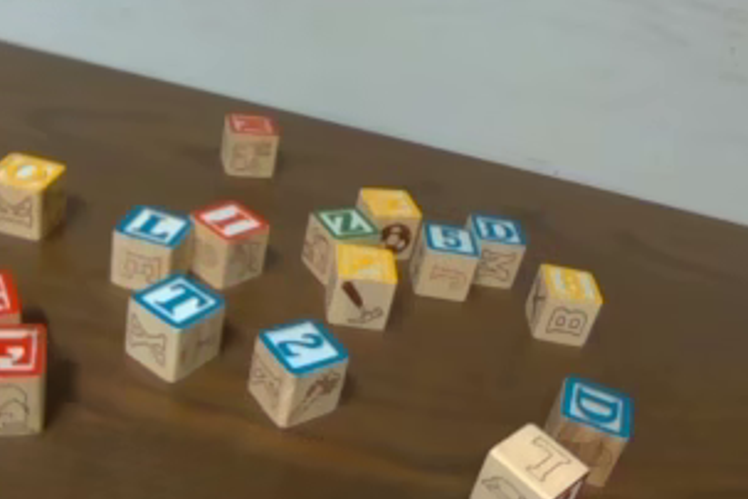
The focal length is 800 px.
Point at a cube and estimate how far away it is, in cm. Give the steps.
Pixel: (299, 356)
Edge pixels: (298, 322), (298, 421)
Apparent size = 421 − 322 = 99 px
Actual size ≈ 4.2 cm
Distance from the camera = focal length × actual size / apparent size = 800 × 4.2 / 99 = 33.9 cm
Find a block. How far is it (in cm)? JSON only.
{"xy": [531, 475], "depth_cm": 30.7}
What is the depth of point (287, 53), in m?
0.601
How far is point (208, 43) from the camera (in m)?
0.600
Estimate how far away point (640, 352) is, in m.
0.452
